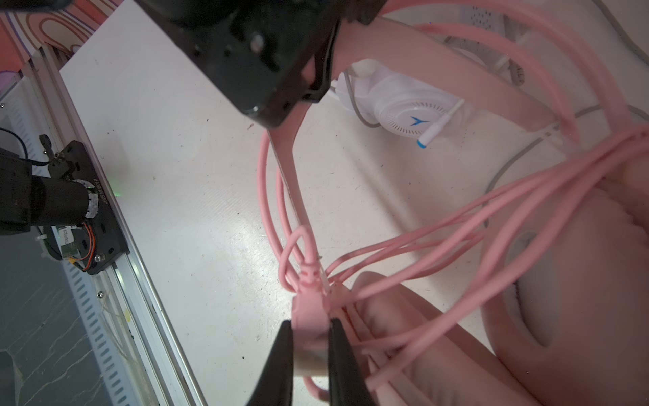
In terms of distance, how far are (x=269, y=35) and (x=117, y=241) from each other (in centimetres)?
39.2

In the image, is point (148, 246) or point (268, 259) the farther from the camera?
point (148, 246)

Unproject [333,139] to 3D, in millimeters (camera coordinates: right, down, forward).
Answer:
(27, -72, 283)

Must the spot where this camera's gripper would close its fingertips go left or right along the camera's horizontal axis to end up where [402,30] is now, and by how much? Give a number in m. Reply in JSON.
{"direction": "right", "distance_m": 0.045}

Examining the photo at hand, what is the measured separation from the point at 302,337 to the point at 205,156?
29.7cm

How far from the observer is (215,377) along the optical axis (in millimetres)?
289

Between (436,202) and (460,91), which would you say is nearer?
(460,91)

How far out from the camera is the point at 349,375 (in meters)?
0.066

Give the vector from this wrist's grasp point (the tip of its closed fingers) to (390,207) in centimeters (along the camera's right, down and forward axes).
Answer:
(9.1, -4.4, 16.6)

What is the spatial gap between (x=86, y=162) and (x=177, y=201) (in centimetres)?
17.7

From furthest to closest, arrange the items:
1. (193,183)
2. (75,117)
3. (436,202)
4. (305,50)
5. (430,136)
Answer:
1. (75,117)
2. (193,183)
3. (436,202)
4. (430,136)
5. (305,50)

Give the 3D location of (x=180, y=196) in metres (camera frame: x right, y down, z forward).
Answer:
(-0.187, -0.007, 0.325)

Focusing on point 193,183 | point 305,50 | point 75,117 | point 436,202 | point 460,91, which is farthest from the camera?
point 75,117

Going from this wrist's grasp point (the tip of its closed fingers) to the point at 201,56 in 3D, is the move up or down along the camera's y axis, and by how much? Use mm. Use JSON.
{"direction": "up", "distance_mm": 93}

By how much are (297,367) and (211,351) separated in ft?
0.882

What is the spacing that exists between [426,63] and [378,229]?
0.174 m

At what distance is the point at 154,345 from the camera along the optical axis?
12.32 inches

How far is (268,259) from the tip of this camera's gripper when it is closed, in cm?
20.1

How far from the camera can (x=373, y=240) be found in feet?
0.858

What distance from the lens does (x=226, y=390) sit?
0.284 m

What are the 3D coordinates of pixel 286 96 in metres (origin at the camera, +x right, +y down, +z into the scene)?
(-0.008, -0.030, 0.069)

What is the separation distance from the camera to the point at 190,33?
7.3 centimetres

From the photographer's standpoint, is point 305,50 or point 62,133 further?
point 62,133

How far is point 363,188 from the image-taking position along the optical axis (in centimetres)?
26.9

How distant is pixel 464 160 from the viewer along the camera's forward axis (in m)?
0.248

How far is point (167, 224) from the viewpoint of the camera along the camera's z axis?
0.326m

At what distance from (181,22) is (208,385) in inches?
14.23
